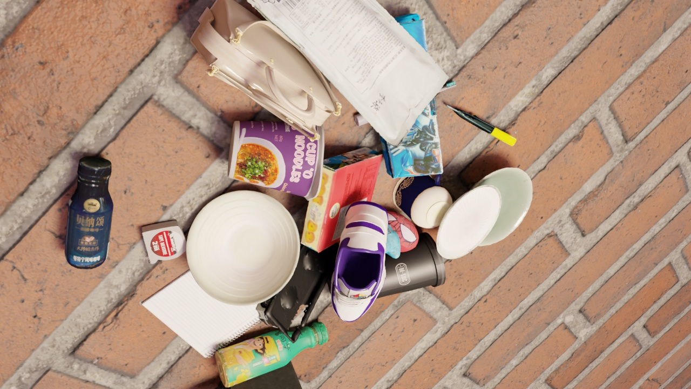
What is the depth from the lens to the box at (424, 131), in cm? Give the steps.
Edges: (396, 17), (414, 176)
Physical size parallel to the image plane ≈ 24.6 cm
Apparent size = √((414 - 396)² + (176 - 17)²) = 160 px
Focal length ≈ 500 px
Depth = focal length · physical size / apparent size = 500 · 24.6 / 160 = 76.9 cm
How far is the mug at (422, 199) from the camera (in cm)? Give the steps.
Edges: (393, 201), (453, 201)
Physical size parallel to the image plane ≈ 10.7 cm
Apparent size = 453 - 393 = 60 px
Depth = focal length · physical size / apparent size = 500 · 10.7 / 60 = 89.2 cm
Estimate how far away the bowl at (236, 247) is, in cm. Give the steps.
Edges: (186, 247), (300, 247)
Physical size parallel to the image plane ≈ 18.1 cm
Apparent size = 300 - 186 = 114 px
Depth = focal length · physical size / apparent size = 500 · 18.1 / 114 = 79.4 cm
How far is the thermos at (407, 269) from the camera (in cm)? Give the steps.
Edges: (385, 264), (444, 264)
Physical size parallel to the image plane ≈ 11.2 cm
Apparent size = 444 - 385 = 59 px
Depth = focal length · physical size / apparent size = 500 · 11.2 / 59 = 94.9 cm
